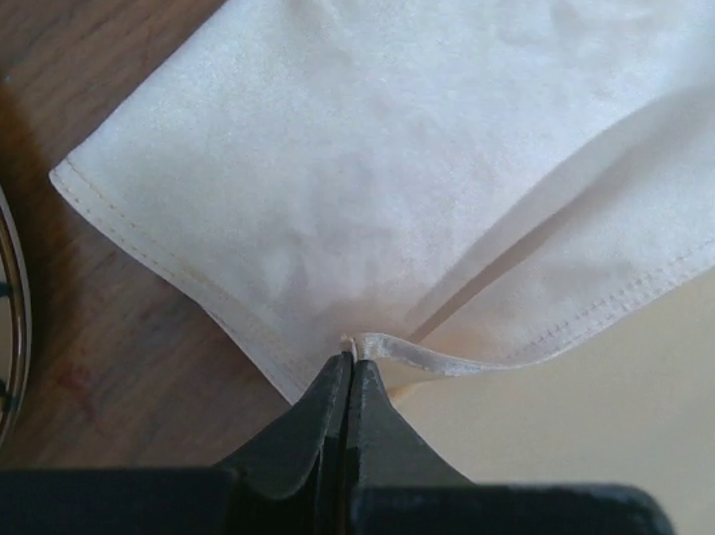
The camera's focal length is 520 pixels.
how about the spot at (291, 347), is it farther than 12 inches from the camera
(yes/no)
no
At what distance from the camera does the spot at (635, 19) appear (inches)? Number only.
6.1
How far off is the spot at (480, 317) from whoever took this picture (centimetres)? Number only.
16.8
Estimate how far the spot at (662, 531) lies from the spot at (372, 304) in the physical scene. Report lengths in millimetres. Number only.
130
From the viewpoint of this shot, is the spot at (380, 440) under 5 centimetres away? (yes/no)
no
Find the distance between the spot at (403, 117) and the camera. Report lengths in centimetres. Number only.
15.2
